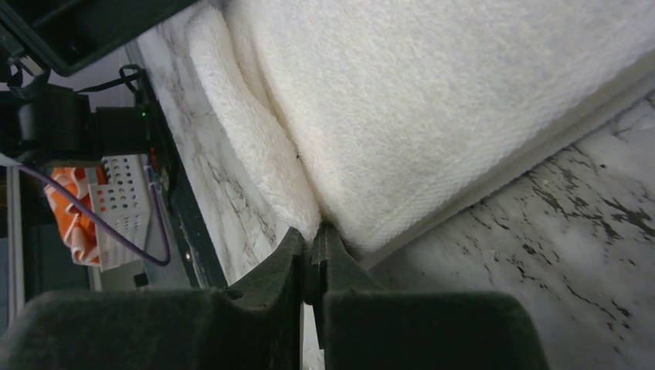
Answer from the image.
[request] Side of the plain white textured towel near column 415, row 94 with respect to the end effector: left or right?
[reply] It's right for the plain white textured towel near column 415, row 94.
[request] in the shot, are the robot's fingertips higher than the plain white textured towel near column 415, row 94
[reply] No.
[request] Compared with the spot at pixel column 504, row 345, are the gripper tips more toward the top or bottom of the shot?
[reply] The gripper tips are closer to the top edge than the spot at pixel column 504, row 345.
